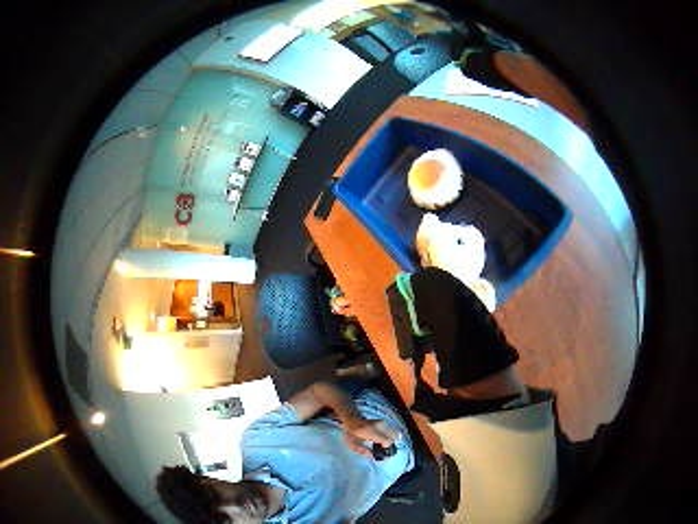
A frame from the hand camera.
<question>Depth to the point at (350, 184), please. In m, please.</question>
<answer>0.353 meters.</answer>
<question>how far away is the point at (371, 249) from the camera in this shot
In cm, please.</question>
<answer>39.1 centimeters.</answer>
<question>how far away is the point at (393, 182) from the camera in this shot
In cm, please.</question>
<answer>33.9 centimeters.</answer>
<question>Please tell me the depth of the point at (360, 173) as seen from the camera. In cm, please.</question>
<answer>33.8 centimeters.</answer>
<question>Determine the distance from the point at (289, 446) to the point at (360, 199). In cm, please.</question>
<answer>66.1 centimeters.</answer>
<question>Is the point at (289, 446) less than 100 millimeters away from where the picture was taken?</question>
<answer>No.</answer>
